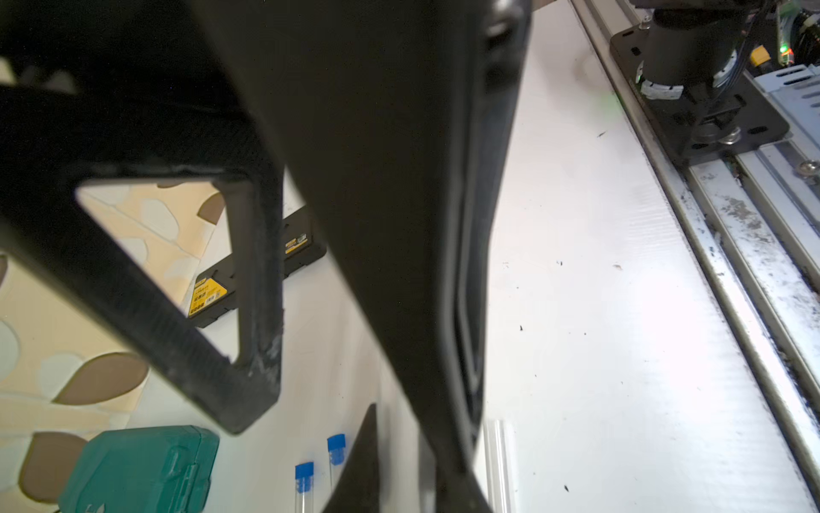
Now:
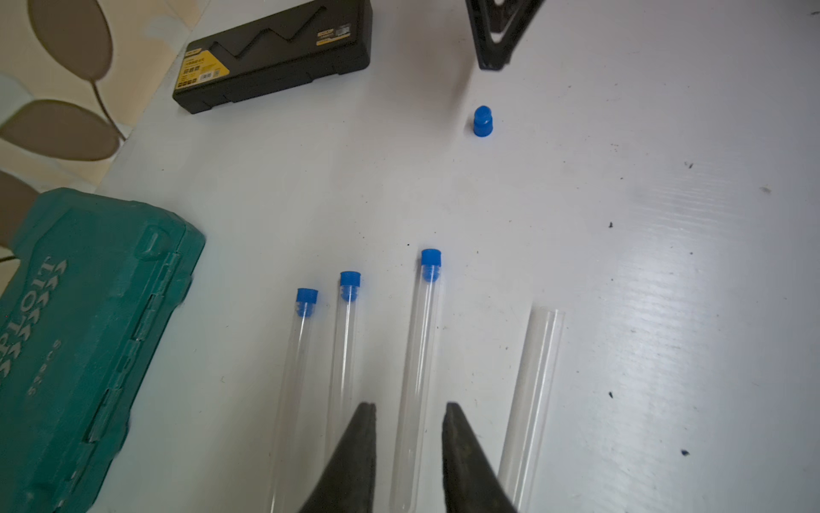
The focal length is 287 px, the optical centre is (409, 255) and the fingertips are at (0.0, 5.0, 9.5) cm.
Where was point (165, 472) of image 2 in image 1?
out of view
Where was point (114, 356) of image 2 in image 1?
out of view
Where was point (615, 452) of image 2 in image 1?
out of view
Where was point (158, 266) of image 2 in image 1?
[179, 483]
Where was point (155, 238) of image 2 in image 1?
[176, 458]
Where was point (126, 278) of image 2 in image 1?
[153, 505]
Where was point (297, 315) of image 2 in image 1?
[297, 493]
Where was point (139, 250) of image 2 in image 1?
[164, 474]
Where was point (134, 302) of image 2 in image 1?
out of view
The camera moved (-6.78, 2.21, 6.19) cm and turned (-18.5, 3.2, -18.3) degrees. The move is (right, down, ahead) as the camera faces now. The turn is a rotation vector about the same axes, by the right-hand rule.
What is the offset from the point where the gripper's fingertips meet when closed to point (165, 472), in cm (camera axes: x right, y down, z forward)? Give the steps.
Match in image 1: out of view, so can't triangulate
Depth ≈ 22.4 cm
Right of the camera ≈ -19.1 cm
Down from the camera ≈ 15.9 cm
From the fingertips = (right, down, depth) - fingertips = (-19.1, 15.9, 22.4) - (0.0, 5.0, 9.5) = (-19.1, 10.9, 12.9) cm
Would the fingertips close on that exact spot? no
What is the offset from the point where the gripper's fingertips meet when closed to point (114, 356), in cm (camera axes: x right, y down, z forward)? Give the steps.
Match in image 1: out of view, so can't triangulate
Depth ≈ 22.3 cm
Right of the camera ≈ -23.1 cm
Down from the camera ≈ 7.4 cm
From the fingertips = (right, down, depth) - fingertips = (-23.1, 7.4, 22.3) - (0.0, 5.0, 9.5) = (-23.1, 2.4, 12.8) cm
Would the fingertips close on that exact spot? no
